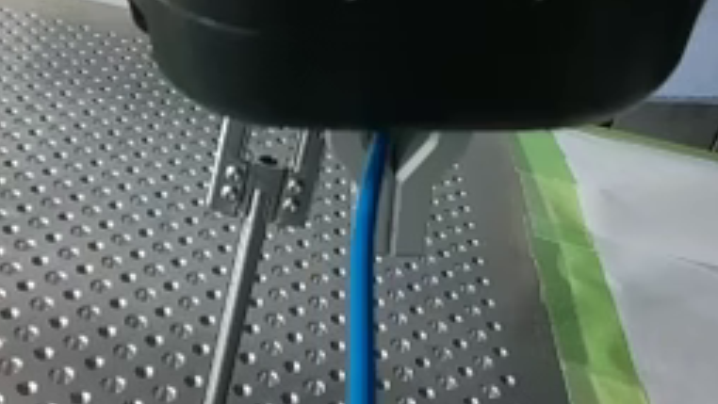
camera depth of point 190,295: 0.393 m
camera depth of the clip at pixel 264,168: 0.261 m
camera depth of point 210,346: 0.367 m
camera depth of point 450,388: 0.383 m
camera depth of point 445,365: 0.396 m
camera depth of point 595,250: 0.533 m
